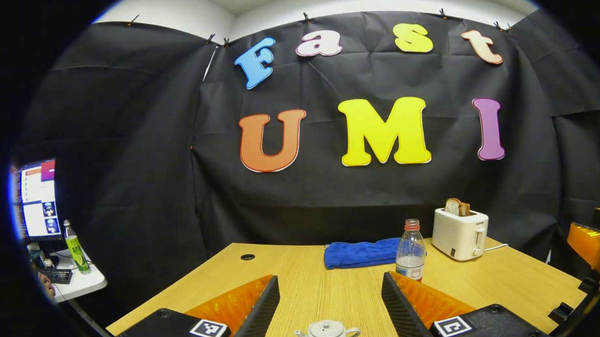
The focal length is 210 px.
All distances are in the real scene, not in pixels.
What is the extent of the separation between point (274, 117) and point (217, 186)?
42.4cm

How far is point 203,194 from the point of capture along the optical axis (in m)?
0.910

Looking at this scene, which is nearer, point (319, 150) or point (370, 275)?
point (370, 275)

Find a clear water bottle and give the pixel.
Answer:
[410,252]

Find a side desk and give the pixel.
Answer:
(78, 283)

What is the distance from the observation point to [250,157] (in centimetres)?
87.1

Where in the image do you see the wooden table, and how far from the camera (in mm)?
(308, 279), 498 mm

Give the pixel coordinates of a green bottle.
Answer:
[74,249]

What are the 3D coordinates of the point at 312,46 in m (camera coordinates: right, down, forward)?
(0.030, -0.685, 0.867)

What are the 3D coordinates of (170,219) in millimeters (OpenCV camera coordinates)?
(-585, 230, 771)

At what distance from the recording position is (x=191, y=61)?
3.027 feet

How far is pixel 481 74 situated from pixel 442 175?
595 mm

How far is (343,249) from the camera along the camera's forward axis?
2.090 feet

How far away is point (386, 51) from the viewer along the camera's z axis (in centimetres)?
75.2

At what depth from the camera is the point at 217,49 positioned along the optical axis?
3.436ft

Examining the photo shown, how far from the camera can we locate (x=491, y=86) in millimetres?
547

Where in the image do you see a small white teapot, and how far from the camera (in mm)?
(327, 335), 183 mm

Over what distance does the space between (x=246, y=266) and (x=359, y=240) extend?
16.80 inches

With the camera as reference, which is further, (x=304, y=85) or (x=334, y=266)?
(x=304, y=85)

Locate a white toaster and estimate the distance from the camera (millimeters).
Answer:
(460, 232), 435 millimeters

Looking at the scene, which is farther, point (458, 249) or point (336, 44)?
point (336, 44)

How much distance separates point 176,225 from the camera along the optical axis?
0.788m

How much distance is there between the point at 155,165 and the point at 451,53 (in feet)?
4.711
